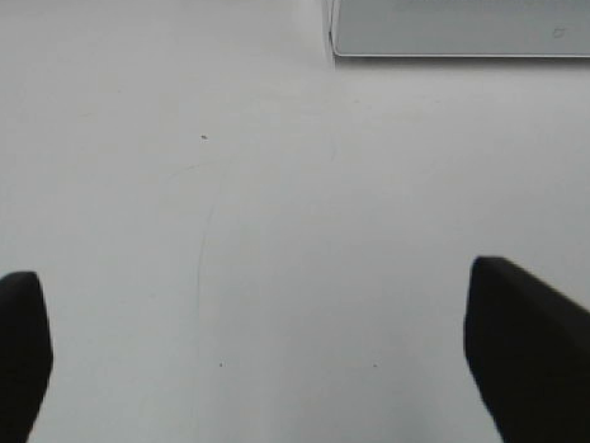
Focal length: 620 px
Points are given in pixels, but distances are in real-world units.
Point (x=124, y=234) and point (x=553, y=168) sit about 314 mm from each other.
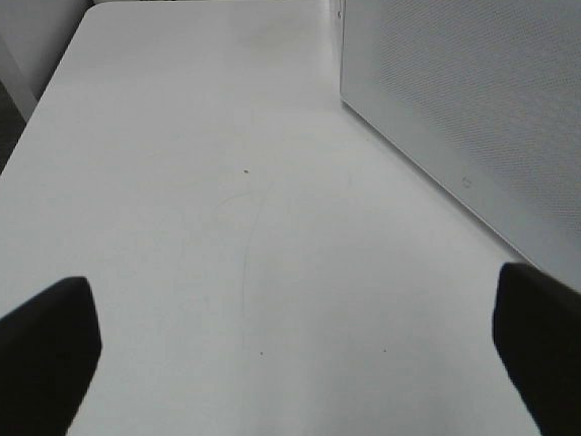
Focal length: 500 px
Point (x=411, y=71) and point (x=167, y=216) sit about 253 mm from each other.
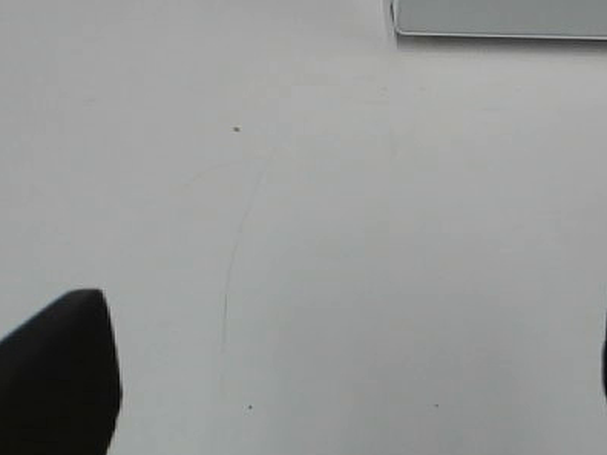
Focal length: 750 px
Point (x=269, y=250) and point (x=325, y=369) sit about 80 mm from each other.
